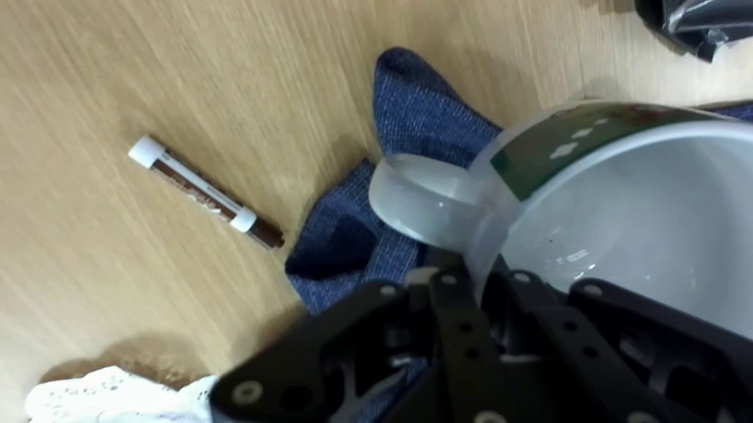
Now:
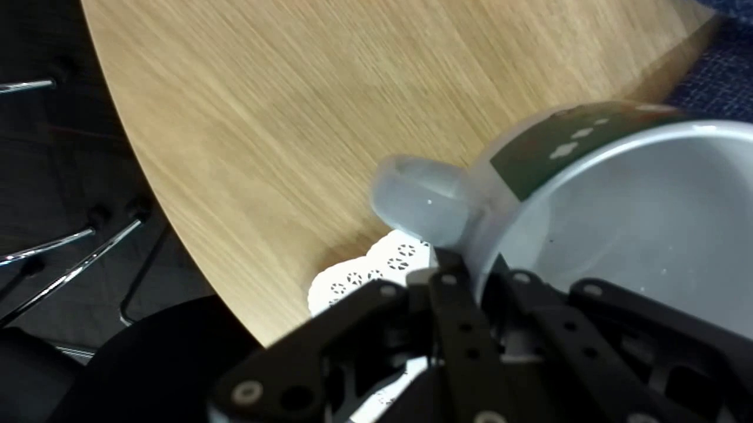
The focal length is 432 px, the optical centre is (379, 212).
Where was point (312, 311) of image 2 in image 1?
[22, 412]
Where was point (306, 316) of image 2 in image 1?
[16, 415]
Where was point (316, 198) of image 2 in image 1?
[41, 335]
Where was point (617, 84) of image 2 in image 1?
[261, 313]
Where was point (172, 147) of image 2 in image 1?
out of view
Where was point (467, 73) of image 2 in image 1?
[166, 287]
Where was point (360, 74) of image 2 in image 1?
[89, 270]
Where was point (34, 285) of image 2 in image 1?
out of view
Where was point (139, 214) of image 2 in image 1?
out of view
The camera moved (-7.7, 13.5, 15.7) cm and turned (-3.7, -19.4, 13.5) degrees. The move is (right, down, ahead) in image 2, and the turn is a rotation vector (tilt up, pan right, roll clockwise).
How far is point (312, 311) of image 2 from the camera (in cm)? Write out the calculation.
Match in image 1: (22, 412)
Lens distortion: small
Without the rotation = (22, 412) rotated by (3.7, 19.4, -13.5) degrees = (265, 397)
Parallax in y = 397 - 311 = 86 px
Pixels from centre = 397 - 212 = 185 px
Depth = (focal length * move down - pixels from centre * move ahead) / parallax = (432 * 13.5 - 185 * 15.7) / 86 = (5832 - 2904.5) / 86 = 2927.5 / 86 = 34.0 cm
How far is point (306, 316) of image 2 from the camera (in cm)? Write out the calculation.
Match in image 1: (16, 415)
Lens distortion: small
Without the rotation = (16, 415) rotated by (3.7, 19.4, -13.5) degrees = (262, 400)
Parallax in y = 400 - 316 = 84 px
Pixels from centre = 400 - 212 = 188 px
Depth = (focal length * move down - pixels from centre * move ahead) / parallax = (432 * 13.5 - 188 * 15.7) / 84 = (5832 - 2951.6) / 84 = 2880.4 / 84 = 34.3 cm
